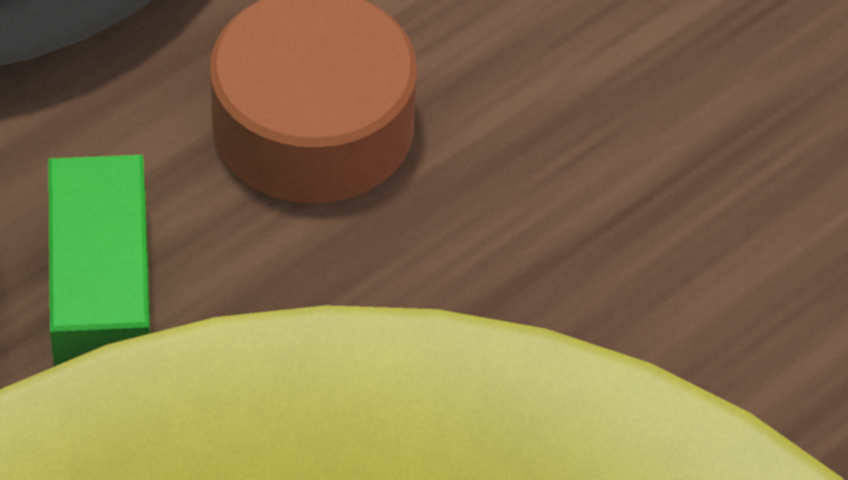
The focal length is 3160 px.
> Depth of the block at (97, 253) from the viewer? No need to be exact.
~65 centimetres.
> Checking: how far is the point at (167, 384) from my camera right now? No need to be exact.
~63 centimetres.
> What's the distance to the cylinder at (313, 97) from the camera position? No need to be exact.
~67 centimetres.
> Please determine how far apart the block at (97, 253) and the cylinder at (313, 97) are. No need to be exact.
~6 centimetres.
